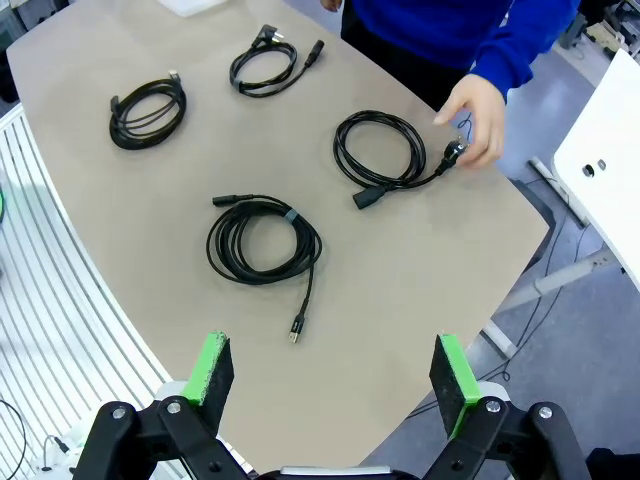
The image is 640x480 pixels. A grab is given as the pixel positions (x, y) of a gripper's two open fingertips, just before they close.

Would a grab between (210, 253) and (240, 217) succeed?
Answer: No

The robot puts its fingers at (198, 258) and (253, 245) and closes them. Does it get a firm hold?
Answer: Yes

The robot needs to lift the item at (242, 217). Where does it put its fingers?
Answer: [[288, 237], [289, 294]]

